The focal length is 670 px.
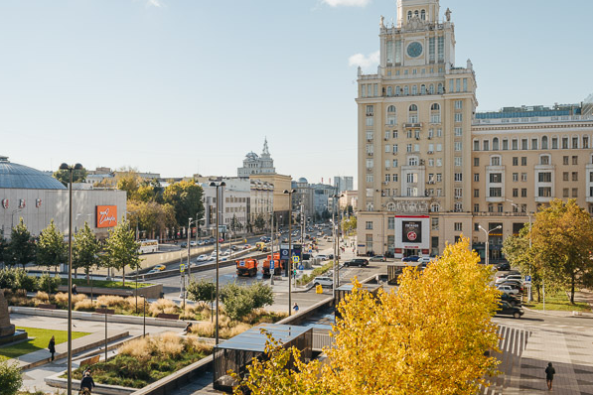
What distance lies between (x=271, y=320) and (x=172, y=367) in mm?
13446

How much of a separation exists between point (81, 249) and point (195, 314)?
56.8 feet

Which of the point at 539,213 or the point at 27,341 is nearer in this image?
the point at 27,341

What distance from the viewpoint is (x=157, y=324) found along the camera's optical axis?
42784 millimetres

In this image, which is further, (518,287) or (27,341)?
(518,287)

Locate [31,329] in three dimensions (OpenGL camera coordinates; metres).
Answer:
(-16.44, -8.13, -39.29)

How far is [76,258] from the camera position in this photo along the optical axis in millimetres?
57790

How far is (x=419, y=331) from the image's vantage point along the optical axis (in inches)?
709

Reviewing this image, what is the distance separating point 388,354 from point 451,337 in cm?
758

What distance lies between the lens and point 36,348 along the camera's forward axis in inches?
1326

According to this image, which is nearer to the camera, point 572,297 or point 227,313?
point 227,313

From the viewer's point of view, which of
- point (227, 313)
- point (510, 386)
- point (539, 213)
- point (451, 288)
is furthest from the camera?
point (539, 213)

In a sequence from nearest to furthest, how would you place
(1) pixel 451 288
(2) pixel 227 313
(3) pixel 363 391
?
(3) pixel 363 391, (1) pixel 451 288, (2) pixel 227 313

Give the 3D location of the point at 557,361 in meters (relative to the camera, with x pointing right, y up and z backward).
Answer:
(13.90, -8.89, -36.72)

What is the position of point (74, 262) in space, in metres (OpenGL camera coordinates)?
(-20.19, -5.90, -58.67)

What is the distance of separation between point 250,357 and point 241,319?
23.5 metres

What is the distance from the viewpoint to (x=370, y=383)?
49.9 feet

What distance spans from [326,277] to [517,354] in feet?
121

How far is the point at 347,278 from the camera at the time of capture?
75591 mm

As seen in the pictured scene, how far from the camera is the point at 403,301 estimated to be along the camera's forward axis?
2430cm

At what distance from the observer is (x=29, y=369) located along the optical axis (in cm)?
2993

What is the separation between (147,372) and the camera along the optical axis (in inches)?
1112

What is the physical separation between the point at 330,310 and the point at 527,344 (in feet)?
43.2
